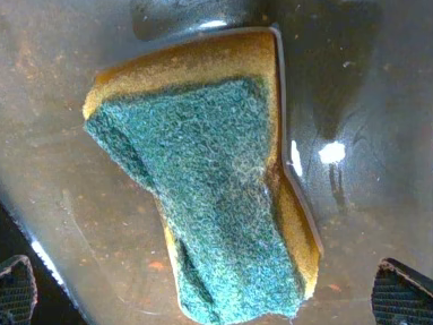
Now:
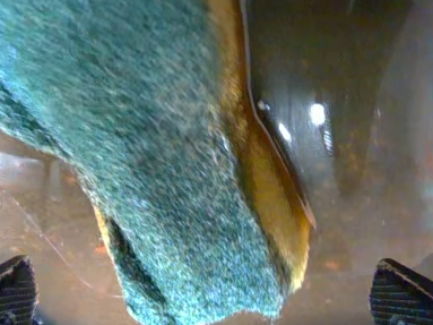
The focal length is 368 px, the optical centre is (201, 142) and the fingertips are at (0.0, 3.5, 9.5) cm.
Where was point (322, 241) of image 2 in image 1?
[328, 266]
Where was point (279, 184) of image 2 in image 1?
[299, 220]
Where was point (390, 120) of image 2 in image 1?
[380, 179]
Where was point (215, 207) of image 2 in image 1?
[256, 234]
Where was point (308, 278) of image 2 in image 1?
[316, 294]
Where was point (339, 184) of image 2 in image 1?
[341, 222]
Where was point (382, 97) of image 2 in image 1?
[373, 163]
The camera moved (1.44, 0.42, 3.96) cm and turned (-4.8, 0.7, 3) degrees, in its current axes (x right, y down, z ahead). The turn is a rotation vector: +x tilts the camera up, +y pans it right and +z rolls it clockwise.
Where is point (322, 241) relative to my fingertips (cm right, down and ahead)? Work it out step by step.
Match in image 1: (328, 266)
Lens distortion: small
Corrected for the turn = (328, 266) rotated by (4.8, -0.7, -3) degrees = (325, 226)
Parallax in y = 226 − 241 = -15 px
Pixels from centre = 226 − 142 = 84 px
Depth = (focal length × move down − pixels from centre × move ahead) ÷ parallax = (368 × 0.42 − 84 × 3.96) ÷ (-15) = (154.56 − 332.64) ÷ (-15) = -178.08 ÷ (-15) = 11.9 cm
Right of the camera = (x − centre x) × depth ÷ focal length = (322 − 201) × 11.9 ÷ 368 = 3.9 cm
Down from the camera = (y − centre y) × depth ÷ focal length = (241 − 142) × 11.9 ÷ 368 = 3.2 cm
From the fingertips = (right, down, depth) − fingertips = (3.9, 3.2, 11.9) − (0.0, 3.5, 9.5) = (3.9, -0.3, 2.4) cm
Between the fingers? no
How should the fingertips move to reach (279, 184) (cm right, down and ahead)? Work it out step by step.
Match in image 1: (299, 220)
Lens distortion: small
Corrected for the turn = (299, 220) rotated by (4.8, -0.7, -3) degrees = (296, 183)
Parallax in x = 296 − 279 = 17 px
Pixels from centre = 296 − 201 = 95 px
Depth = (focal length × move right − pixels from centre × move ahead) ÷ parallax = (368 × 1.44 − 95 × 3.96) ÷ 17 = (529.92 − 376.2) ÷ 17 = 153.72 ÷ 17 = 9.0 cm
Right of the camera = (x − centre x) × depth ÷ focal length = (279 − 201) × 9.0 ÷ 368 = 1.9 cm
Down from the camera = (y − centre y) × depth ÷ focal length = (184 − 142) × 9.0 ÷ 368 = 1.0 cm
From the fingertips = (right, down, depth) − fingertips = (1.9, 1.0, 9.0) − (0.0, 3.5, 9.5) = (1.9, -2.5, -0.5) cm
Between the fingers? no
